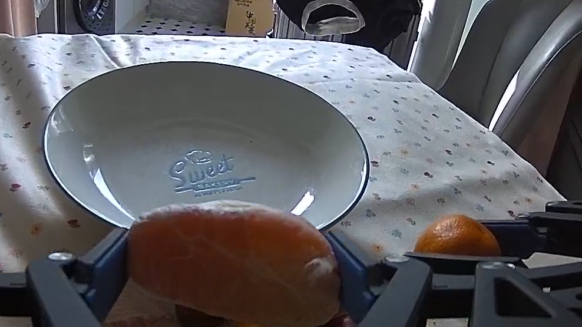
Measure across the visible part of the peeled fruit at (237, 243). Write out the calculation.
Real span: about 3.6 cm
Endpoints: (223, 318), (246, 203)
Span in pixels = sqrt((246 - 223)^2 + (318 - 203)^2) = 117 px
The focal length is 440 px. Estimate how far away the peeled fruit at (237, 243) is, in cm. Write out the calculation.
Depth = focal length * real span / span in pixels = 440 * 3.6 / 117 = 13.5 cm
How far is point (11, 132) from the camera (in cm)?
30.7
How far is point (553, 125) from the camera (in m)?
1.06
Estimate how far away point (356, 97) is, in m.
0.43
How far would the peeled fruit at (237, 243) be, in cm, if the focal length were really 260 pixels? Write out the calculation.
Depth = focal length * real span / span in pixels = 260 * 3.6 / 117 = 8.0 cm
